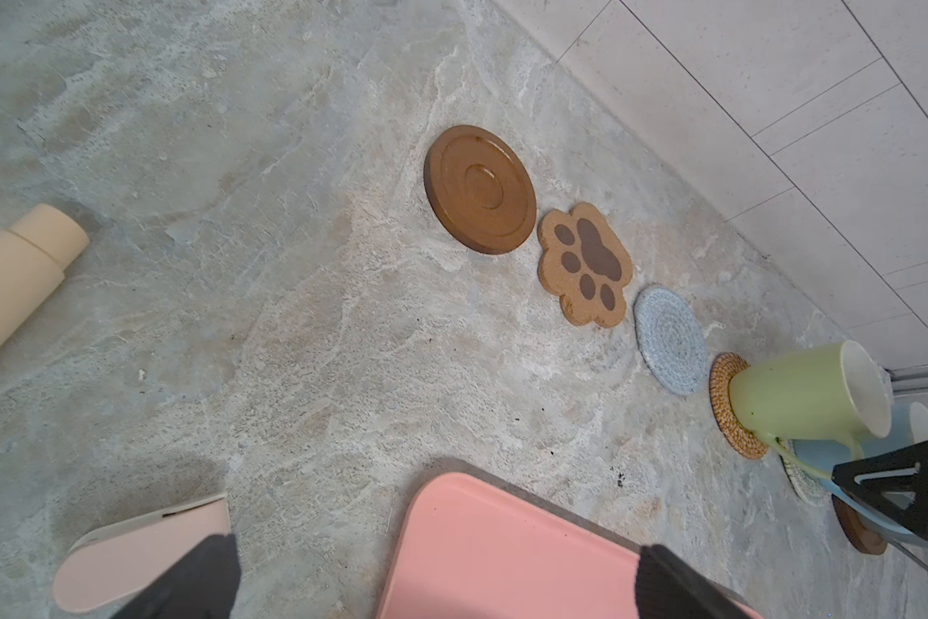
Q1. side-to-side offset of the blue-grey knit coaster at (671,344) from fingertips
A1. right by 0.235 meters

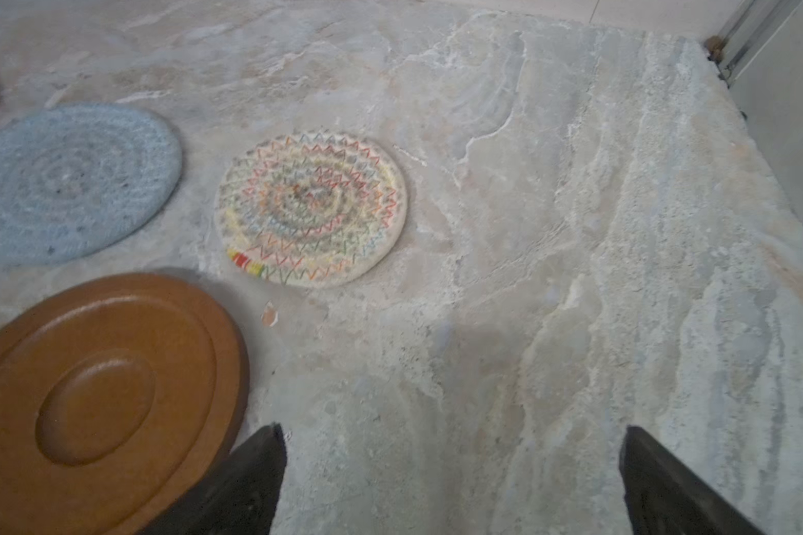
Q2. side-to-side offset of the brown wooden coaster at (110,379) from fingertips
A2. left by 0.142 meters

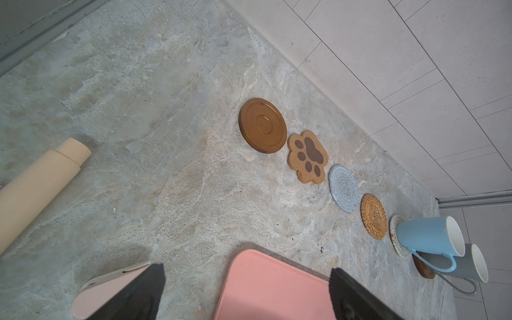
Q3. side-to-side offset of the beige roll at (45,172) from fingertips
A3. left by 0.201 meters

